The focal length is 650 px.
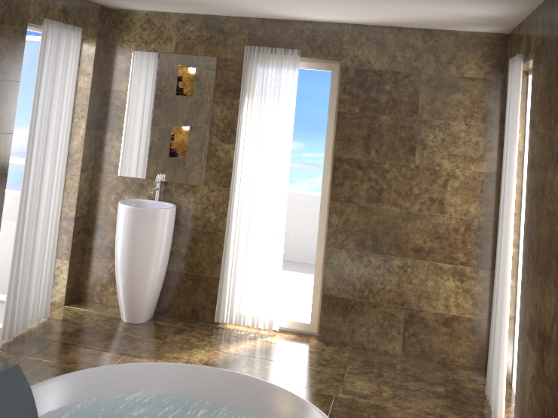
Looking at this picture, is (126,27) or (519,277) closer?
(519,277)

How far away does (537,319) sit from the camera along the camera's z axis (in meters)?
3.42

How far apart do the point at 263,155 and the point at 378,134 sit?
94cm

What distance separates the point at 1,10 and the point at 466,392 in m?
3.99

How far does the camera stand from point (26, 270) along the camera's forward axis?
16.2 feet

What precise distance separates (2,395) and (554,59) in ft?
10.4

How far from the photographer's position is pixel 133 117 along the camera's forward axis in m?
5.57

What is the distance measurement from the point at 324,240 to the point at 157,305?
1.49 m

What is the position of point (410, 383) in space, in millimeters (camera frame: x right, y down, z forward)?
(886, 1138, 4869)

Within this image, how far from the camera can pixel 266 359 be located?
503cm

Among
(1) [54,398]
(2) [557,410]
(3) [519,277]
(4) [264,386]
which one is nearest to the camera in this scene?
(2) [557,410]

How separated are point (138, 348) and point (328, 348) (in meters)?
1.42

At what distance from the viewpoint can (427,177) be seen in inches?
202

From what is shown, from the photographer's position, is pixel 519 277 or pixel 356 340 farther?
pixel 356 340

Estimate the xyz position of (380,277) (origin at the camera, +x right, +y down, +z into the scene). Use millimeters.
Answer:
(781, 504, 5317)

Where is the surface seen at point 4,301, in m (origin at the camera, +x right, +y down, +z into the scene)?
(-2.26, 0.73, 5.73)

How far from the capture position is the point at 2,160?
175 inches

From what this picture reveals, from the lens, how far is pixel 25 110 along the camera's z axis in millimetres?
5464

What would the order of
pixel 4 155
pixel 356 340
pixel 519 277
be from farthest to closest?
pixel 356 340 > pixel 519 277 > pixel 4 155

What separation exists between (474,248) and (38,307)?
3279 mm

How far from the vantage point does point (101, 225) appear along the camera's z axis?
5.76 m

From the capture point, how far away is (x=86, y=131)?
5.49 m

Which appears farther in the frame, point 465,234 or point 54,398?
point 465,234
